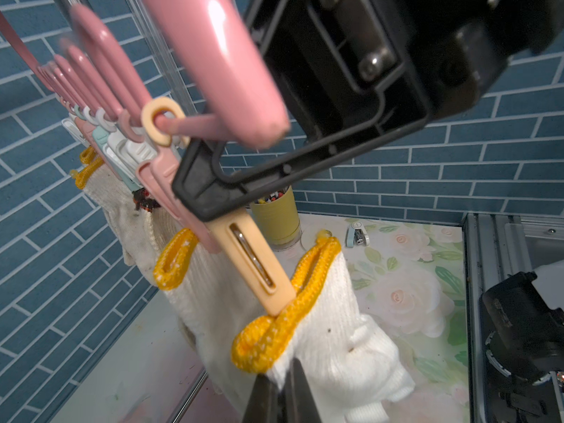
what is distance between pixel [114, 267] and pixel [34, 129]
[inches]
12.3 inches.
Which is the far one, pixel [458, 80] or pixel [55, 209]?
Pixel [55, 209].
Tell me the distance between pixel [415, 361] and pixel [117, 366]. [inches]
23.7 inches.
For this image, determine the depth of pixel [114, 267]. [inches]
23.0 inches.
